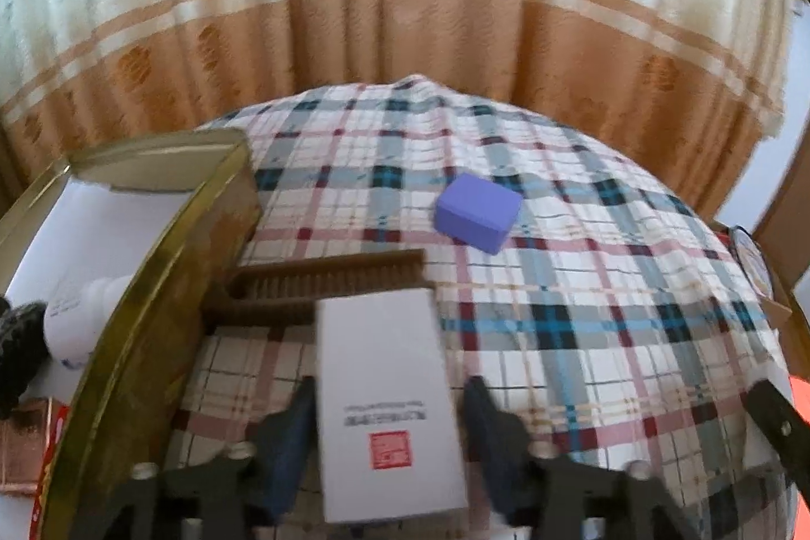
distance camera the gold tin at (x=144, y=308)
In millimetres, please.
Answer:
It's 92 millimetres away.
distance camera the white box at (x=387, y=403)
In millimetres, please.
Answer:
It's 97 millimetres away.
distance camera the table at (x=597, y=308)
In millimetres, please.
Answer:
It's 149 millimetres away.
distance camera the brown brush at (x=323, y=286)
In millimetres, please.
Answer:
It's 139 millimetres away.
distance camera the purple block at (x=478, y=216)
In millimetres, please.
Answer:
It's 161 millimetres away.
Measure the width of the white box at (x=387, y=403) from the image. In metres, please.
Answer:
My estimate is 0.040 metres.
